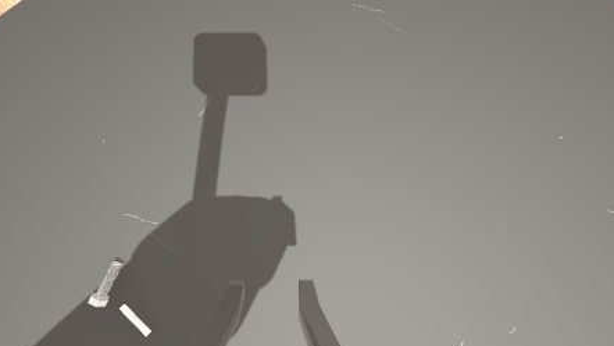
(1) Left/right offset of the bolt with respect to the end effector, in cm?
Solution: Left by 17.2cm
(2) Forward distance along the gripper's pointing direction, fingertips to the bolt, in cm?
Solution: 10.6cm
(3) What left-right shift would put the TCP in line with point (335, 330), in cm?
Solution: Right by 5.3cm
